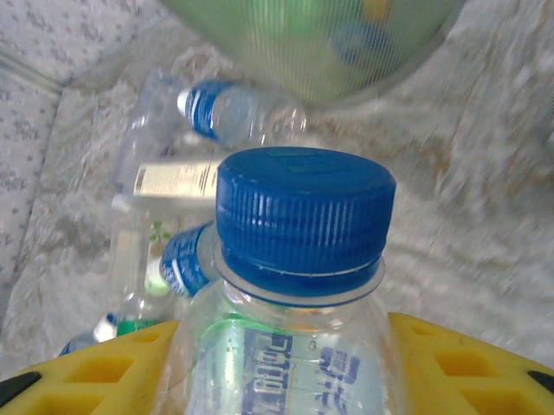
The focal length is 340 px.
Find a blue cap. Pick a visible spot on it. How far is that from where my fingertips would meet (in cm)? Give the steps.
Where the fingertips would meet: pixel (282, 335), depth ≈ 9.3 cm
Blue cap: pixel (305, 211), depth ≈ 6.4 cm
Ahead = object depth − fingertip depth = 6.4 − 9.3 = -2.9 cm
Right of the fingertips ≈ 0.4 cm
Down from the fingertips ≈ -3.5 cm
Straight-line distance = √(ahead² + right² + down²) = √((-2.9)² + 0.4² + (-3.5)²) = 4.6 cm
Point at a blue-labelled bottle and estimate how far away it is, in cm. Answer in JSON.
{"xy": [235, 114], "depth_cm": 30.4}
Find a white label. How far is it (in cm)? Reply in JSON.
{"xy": [193, 181], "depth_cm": 31.0}
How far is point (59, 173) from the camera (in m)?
0.622
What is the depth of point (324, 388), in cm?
7.2
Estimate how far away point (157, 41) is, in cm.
54.9
